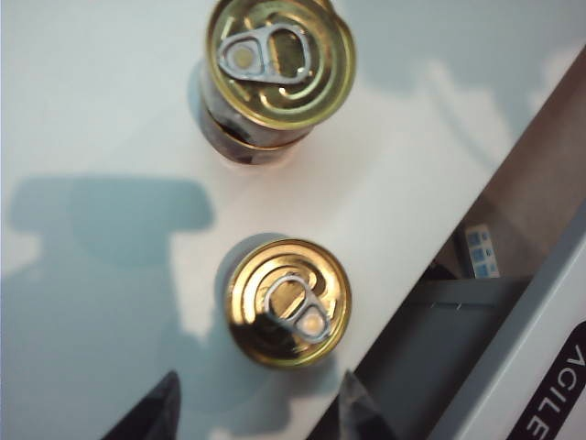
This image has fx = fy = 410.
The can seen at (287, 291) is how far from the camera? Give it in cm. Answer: 17.6
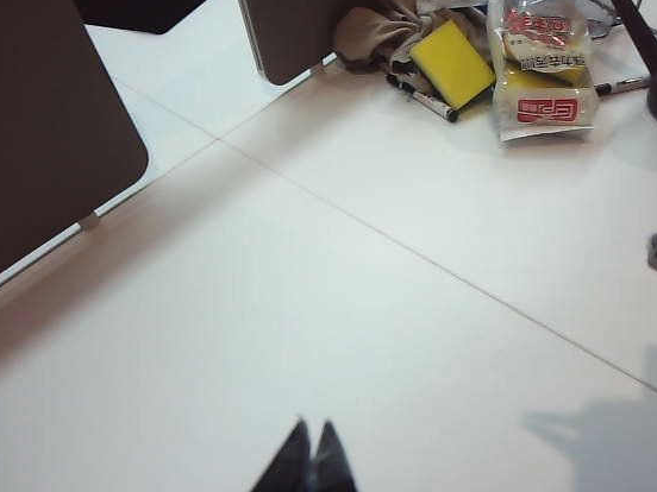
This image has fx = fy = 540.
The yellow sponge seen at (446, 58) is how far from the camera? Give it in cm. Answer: 73.3
